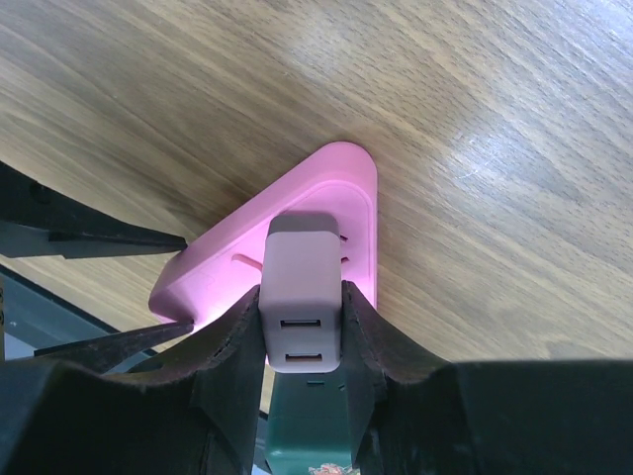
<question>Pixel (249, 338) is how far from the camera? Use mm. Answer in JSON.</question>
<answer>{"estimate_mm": 115}</answer>
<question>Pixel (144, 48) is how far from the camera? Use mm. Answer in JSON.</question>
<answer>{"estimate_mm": 163}</answer>
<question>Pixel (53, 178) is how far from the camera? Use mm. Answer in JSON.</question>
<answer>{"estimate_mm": 237}</answer>
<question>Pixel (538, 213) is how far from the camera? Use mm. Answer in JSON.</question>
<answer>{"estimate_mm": 159}</answer>
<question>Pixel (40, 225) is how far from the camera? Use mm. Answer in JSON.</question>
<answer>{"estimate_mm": 134}</answer>
